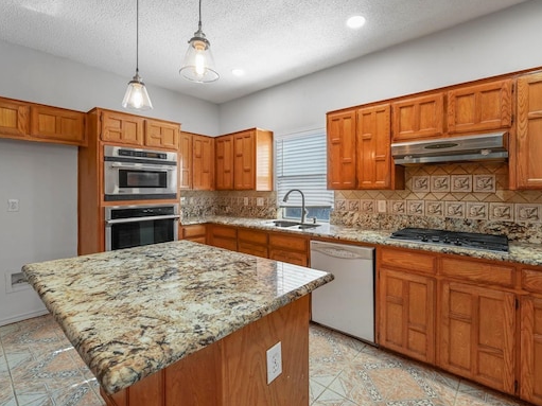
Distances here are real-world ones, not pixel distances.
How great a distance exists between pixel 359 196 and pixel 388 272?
3.44 feet

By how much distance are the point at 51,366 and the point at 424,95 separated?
12.0 ft

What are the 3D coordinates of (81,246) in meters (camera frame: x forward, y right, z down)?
(3.42, -2.14, 0.49)

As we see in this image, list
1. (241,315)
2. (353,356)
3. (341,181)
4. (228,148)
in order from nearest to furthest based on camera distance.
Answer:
(241,315) → (353,356) → (341,181) → (228,148)

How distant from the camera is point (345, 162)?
2.89 m

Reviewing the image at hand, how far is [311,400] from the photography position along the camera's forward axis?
190cm

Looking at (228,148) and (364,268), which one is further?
(228,148)

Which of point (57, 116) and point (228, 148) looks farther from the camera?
point (228, 148)

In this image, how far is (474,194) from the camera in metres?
2.40

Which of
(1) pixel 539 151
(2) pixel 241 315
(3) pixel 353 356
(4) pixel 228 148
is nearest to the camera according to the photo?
(2) pixel 241 315

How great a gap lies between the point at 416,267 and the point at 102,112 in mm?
3294

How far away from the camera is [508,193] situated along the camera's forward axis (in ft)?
7.33

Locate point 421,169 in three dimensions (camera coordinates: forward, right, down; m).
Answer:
(2.67, 1.42, -0.32)

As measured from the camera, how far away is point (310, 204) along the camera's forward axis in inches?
146

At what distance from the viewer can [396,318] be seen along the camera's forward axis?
7.51 feet

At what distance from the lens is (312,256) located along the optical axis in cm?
280

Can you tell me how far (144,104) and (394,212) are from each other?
2.37 meters

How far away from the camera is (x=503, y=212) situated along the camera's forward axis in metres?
2.26

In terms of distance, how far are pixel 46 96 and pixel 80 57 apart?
556mm

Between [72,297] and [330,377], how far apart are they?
1788 mm

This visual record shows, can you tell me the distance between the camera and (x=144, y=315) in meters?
0.92

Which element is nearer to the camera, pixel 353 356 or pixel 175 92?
pixel 353 356

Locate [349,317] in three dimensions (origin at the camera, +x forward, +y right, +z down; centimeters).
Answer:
(256, 70, 100)
